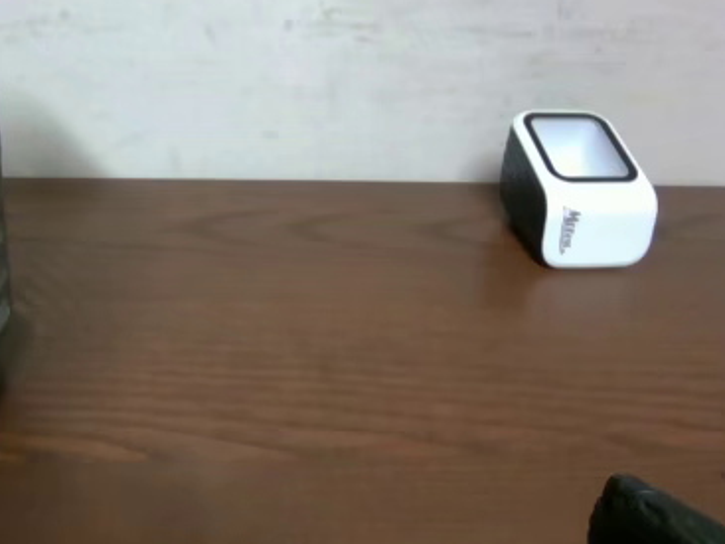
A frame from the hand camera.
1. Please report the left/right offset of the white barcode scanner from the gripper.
Right by 21.2 centimeters.
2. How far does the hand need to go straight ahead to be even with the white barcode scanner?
37.8 centimeters.
